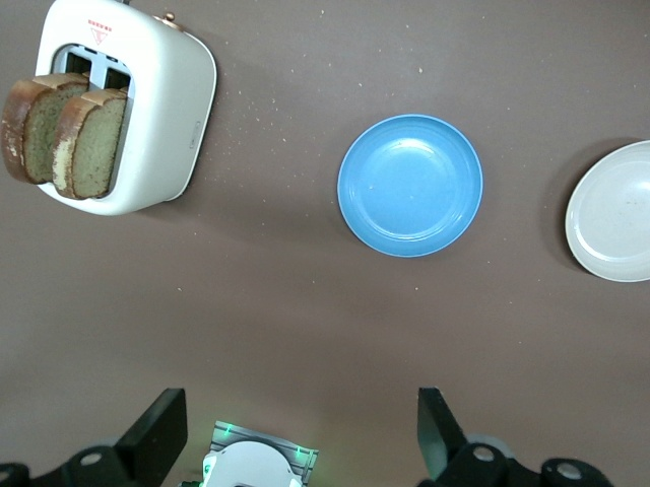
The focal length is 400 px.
(1) by how far is the tan bread slice at [35, 103] above or below the gripper axis in the wrist cam image
Solution: 6.8 inches up
(2) Looking down the gripper's axis, how far ahead of the tips is the toaster at [134, 51]?
Solution: about 9.6 inches
(3) Which way, and how far, should the hand shift sideways to be centered on the toaster at [134, 51]?
Solution: 7.2 inches left
(4) How far the fingers are from the blue plate at [409, 177]?
Solution: about 17.4 inches
(5) What's the approach-axis offset to the tan bread slice at [35, 103] from the fingertips?
Solution: about 7.8 inches
(6) How far should you strafe to line up with the tan bread slice at [35, 103]?
Solution: 9.8 inches left
